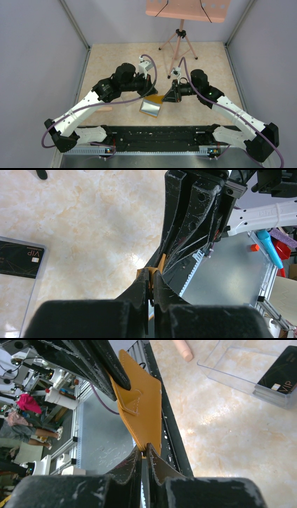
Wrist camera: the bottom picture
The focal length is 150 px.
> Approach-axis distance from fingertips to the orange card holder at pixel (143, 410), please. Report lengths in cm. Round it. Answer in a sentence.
Along where the gripper points, the separation between its tips and the orange card holder at pixel (143, 410) is 2 centimeters.
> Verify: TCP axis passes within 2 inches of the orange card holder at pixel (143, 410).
yes
